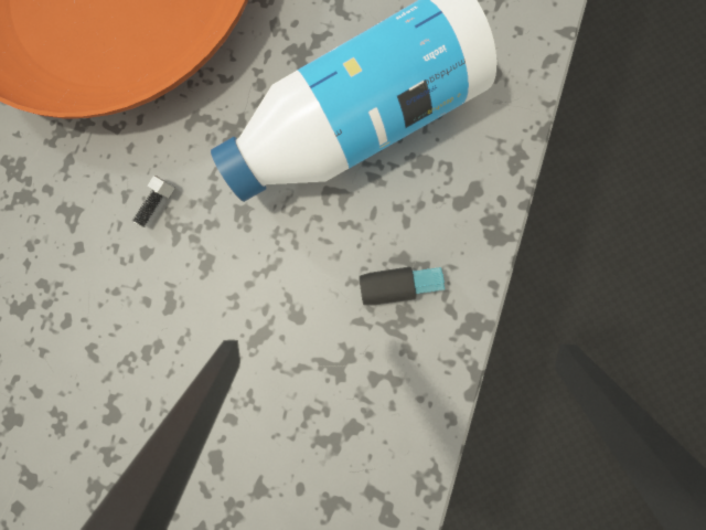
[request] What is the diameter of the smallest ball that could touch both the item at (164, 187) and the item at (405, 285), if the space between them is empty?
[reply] Approximately 0.12 m
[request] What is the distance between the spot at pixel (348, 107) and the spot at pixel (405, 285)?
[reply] Approximately 0.09 m
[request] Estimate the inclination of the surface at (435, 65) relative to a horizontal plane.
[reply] Approximately 34 deg
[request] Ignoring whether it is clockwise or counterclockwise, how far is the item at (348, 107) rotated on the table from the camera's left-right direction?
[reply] Approximately 29 deg
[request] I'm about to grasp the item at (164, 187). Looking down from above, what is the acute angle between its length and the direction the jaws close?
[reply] Approximately 59 deg
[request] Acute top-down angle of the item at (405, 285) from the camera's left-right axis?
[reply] Approximately 8 deg
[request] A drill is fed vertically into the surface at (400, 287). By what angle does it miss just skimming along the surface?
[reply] Approximately 88 deg
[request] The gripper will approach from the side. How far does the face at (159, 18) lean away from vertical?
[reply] Approximately 90 deg
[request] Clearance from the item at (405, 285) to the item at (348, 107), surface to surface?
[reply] Approximately 0.05 m
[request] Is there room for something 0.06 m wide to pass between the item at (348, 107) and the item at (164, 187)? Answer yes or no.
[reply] No
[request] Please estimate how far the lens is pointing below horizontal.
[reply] Approximately 82 deg
